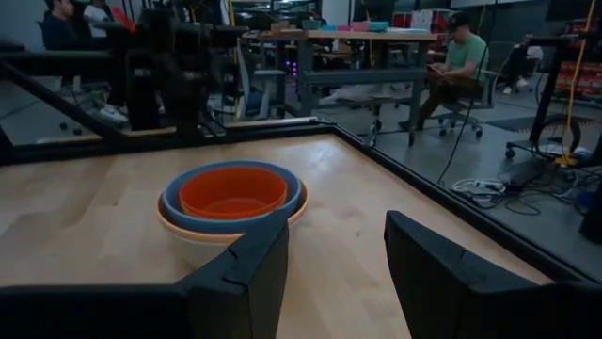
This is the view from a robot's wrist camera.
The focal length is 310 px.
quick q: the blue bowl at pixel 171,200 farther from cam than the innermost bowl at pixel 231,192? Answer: no
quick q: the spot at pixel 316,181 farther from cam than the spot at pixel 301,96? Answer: no
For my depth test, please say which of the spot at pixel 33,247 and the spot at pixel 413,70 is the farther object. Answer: spot at pixel 413,70
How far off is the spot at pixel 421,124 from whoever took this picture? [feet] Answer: 11.2
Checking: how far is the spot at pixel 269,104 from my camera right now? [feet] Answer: 8.2
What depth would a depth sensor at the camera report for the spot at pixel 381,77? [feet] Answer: 8.7
